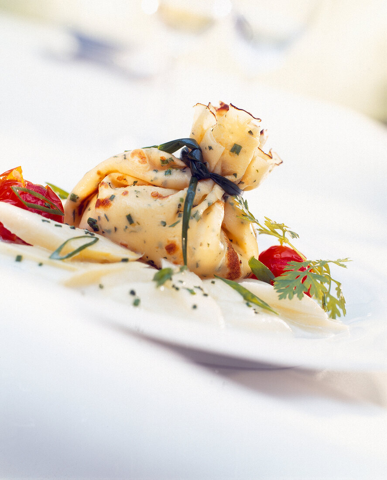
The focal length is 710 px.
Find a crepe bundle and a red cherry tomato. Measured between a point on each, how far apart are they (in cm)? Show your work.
Crepe bundle: pixel (161, 194), depth ≈ 30.5 cm
Red cherry tomato: pixel (280, 259), depth ≈ 34.7 cm
Difference in the image plane ≈ 6.4 cm
Depth difference = 34.7 - 30.5 = 4.2 cm
Distance = √(difference in the image plane² + depth difference²) = √(6.4² + 4.2²) = 7.7 cm
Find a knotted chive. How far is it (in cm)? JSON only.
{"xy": [196, 176], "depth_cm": 31.0}
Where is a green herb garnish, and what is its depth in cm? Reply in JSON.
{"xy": [293, 272], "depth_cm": 29.4}
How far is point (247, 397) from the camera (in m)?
0.249
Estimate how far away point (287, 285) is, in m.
0.282
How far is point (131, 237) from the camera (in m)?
0.300
